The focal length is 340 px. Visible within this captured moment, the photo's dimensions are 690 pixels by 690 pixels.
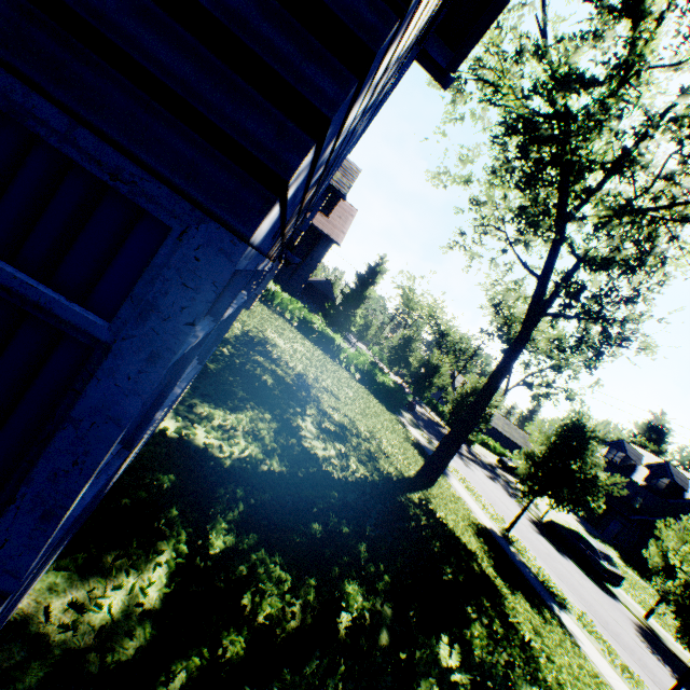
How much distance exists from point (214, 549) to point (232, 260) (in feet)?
11.3

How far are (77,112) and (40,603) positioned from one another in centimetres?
295

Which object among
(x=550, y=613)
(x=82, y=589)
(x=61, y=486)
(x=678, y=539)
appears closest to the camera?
(x=61, y=486)

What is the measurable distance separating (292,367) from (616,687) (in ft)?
43.6

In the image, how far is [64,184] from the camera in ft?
4.21

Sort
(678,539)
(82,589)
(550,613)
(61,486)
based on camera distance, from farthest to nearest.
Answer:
1. (678,539)
2. (550,613)
3. (82,589)
4. (61,486)

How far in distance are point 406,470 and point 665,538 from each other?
62.0 feet

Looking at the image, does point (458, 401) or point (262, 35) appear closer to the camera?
point (262, 35)

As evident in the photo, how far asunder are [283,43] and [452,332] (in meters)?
57.8

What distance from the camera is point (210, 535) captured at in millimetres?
3627

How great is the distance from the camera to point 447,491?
1605 cm

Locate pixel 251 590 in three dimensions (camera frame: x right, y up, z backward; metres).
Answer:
(-0.94, -2.48, -3.49)

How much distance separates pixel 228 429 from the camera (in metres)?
5.68

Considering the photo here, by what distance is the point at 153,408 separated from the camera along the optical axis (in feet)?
7.27

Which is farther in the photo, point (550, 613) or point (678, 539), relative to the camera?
point (678, 539)

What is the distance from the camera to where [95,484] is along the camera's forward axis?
74.0 inches

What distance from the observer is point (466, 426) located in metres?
14.3

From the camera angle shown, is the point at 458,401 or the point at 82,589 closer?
the point at 82,589

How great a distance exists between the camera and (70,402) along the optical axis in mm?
1253

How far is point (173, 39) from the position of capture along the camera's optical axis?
1045 mm

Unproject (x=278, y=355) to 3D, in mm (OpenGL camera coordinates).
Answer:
(-2510, -388, -13062)

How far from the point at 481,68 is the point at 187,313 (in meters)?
18.5

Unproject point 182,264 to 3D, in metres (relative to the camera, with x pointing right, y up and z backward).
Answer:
(-0.55, 0.27, -1.17)
